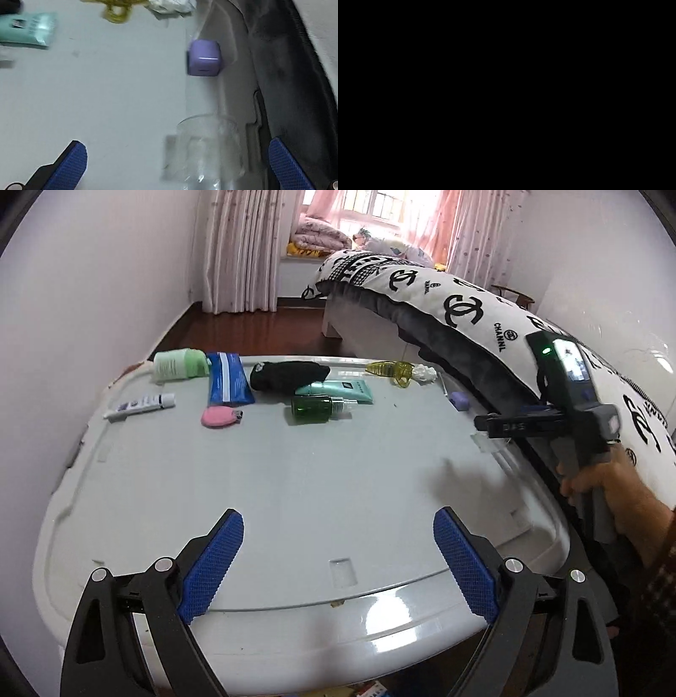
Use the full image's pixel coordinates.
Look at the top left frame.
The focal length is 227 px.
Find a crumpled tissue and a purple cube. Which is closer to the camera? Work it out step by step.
Crumpled tissue: at (172, 0), depth ≈ 24.8 cm
Purple cube: at (203, 57), depth ≈ 21.6 cm
Compare the depths: 21.6 < 24.8
Closer to the camera: purple cube
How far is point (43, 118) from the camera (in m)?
0.175
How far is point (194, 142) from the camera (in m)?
0.184
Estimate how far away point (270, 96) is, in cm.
14.5
